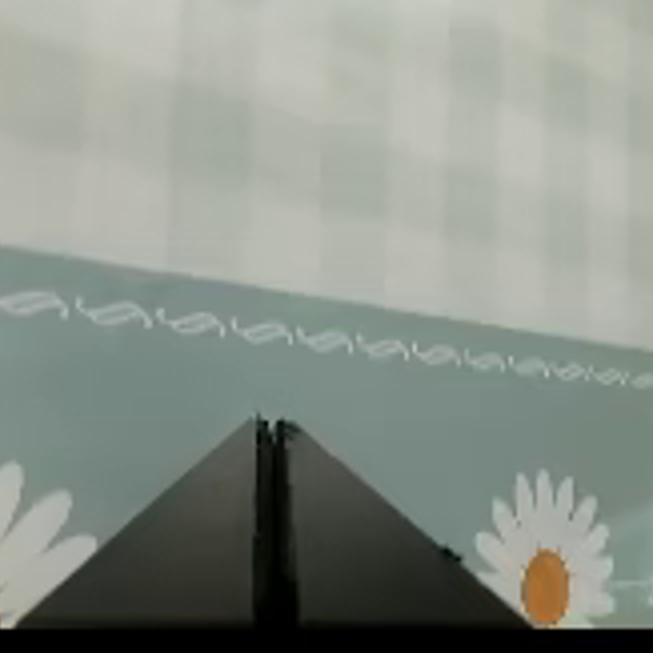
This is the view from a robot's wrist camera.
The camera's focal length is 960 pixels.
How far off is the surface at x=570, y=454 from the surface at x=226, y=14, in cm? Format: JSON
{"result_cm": 29.7}

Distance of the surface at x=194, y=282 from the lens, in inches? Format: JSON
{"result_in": 15.3}

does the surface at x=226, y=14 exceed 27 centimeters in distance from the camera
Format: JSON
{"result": true}

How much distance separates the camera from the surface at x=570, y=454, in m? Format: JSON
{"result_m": 0.533}

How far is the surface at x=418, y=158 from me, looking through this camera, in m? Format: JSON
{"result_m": 0.473}

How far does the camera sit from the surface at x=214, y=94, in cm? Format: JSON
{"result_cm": 39.9}

